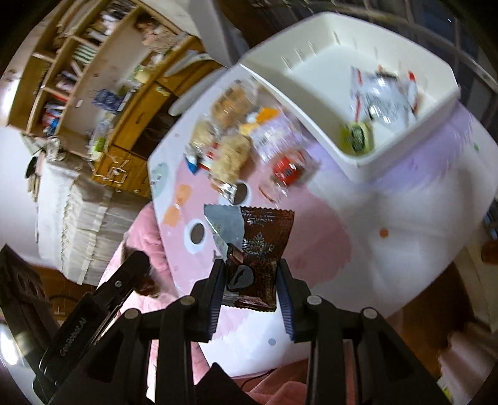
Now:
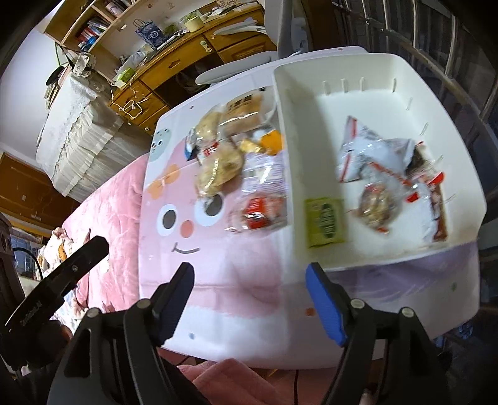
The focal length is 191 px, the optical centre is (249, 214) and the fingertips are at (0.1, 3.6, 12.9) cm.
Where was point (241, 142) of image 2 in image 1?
[239, 129]
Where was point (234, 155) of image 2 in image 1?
[239, 139]
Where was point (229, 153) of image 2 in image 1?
[233, 139]
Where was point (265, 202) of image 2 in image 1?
[289, 157]
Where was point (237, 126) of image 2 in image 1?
[229, 117]
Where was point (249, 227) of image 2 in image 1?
[284, 186]
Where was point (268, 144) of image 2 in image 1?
[265, 118]
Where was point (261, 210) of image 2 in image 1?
[290, 162]
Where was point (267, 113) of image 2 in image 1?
[252, 97]
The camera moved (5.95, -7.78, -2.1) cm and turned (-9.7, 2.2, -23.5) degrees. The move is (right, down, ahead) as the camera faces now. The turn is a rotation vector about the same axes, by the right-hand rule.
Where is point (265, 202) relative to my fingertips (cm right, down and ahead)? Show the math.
Same point in image 1: (289, 157)
Lens distortion: small
With the camera's turn undone = (289, 157) rotated by (9.7, -2.2, 23.5) degrees = (311, 142)
Shift in y = 142 - 202 = -60 px
Pixels from centre = 142 - 214 = -72 px
Depth = (focal length * move down - pixels from centre * move ahead) / shift = (191 * (-7.78) - (-72) * (-2.1)) / (-60) = (-1485.98 - 151.2) / (-60) = -1637.18 / (-60) = 27.3 cm
Right of the camera = (x - centre x) * depth / focal length = (265 - 249) * 27.3 / 191 = 2.3 cm
Down from the camera = (y - centre y) * depth / focal length = (202 - 214) * 27.3 / 191 = -1.7 cm
From the fingertips = (right, down, depth) - fingertips = (2.3, -1.7, 27.3) - (0.1, 3.6, 12.9) = (2.2, -5.3, 14.4) cm
Between the fingers? no
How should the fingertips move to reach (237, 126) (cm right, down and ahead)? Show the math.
Same point in image 1: (229, 117)
Lens distortion: too large to triangulate
Depth by eye ~ 29.8 cm
Right of the camera ~ -2.1 cm
Down from the camera ~ -15.0 cm
From the fingertips = (right, down, depth) - fingertips = (-2.1, -15.0, 29.8) - (0.1, 3.6, 12.9) = (-2.2, -18.6, 16.9) cm
Between the fingers? no
